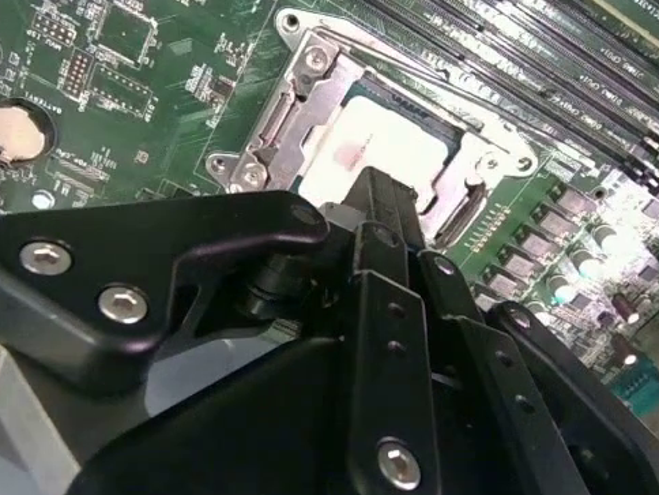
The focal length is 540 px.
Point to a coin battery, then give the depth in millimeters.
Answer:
(18, 134), 187 millimeters

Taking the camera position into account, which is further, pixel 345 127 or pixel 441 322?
pixel 345 127

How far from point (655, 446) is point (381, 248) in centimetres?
6.2

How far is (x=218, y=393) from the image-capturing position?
0.073 metres

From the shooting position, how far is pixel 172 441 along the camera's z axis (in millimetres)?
63

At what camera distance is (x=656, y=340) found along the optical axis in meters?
0.218

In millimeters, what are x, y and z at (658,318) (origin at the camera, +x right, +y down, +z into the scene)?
(138, 30, 223)

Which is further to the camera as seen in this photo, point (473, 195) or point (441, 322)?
point (473, 195)

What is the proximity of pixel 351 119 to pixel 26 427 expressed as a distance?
5.33 inches

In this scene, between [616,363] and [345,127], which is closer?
[345,127]

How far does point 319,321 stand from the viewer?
4.41 inches

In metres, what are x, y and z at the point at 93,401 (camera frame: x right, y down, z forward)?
(-0.030, 0.020, 0.071)

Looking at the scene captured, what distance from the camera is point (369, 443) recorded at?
2.60 inches

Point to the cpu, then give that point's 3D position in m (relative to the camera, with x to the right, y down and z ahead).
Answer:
(387,149), at (0.020, -0.034, 0.183)

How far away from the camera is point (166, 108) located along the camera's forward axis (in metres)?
0.187

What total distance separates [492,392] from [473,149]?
0.115 metres

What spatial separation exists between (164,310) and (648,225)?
0.638 ft

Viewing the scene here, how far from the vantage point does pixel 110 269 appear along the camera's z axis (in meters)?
0.076

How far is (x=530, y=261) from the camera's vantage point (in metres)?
0.206
